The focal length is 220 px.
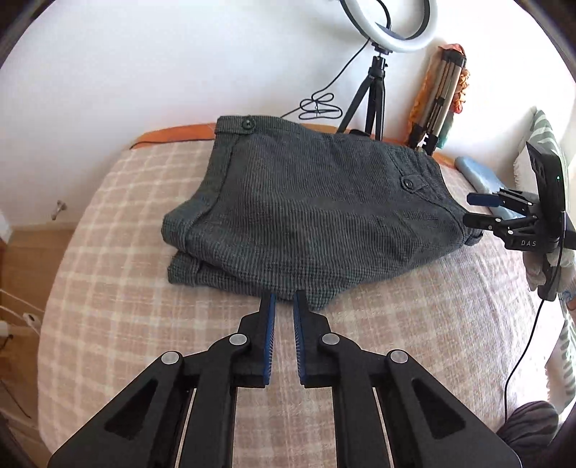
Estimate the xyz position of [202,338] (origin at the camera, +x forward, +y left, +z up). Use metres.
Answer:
(0.169, 0.070, -0.087)

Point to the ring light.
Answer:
(389, 25)

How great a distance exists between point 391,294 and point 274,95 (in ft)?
1.388

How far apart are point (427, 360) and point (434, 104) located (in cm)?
51.0

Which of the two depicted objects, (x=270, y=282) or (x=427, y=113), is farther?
(x=427, y=113)

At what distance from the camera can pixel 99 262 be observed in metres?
0.197

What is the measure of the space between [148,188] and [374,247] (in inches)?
12.20

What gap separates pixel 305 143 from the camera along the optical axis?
11.99 inches

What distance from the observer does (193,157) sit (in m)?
0.327

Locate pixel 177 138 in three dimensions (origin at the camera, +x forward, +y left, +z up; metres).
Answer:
(0.377, 0.215, 0.201)

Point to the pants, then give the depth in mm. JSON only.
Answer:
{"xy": [306, 215], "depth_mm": 209}

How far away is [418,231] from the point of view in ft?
0.793

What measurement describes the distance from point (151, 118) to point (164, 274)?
0.405 metres

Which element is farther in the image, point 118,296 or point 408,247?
point 408,247

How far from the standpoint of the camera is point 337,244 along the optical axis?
0.203 meters

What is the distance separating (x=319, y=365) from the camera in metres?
0.067

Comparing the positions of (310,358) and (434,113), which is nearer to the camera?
(310,358)

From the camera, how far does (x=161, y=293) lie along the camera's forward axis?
0.617ft

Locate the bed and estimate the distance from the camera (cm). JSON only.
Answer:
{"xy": [119, 288], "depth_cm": 18.4}

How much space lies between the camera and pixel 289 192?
0.244m
